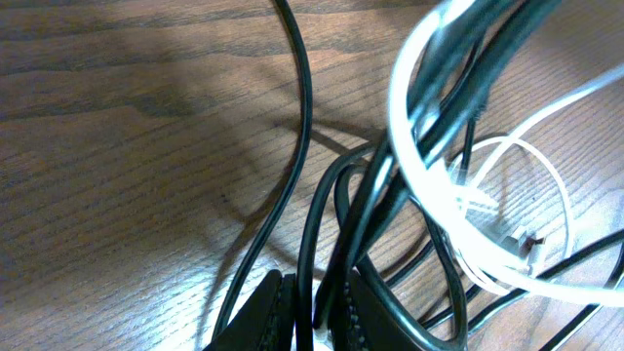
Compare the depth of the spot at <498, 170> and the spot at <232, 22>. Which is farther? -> the spot at <498, 170>
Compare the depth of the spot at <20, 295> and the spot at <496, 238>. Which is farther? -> the spot at <496, 238>
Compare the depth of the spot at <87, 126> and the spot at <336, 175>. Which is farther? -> the spot at <336, 175>
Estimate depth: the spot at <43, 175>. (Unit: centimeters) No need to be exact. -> 11 centimeters
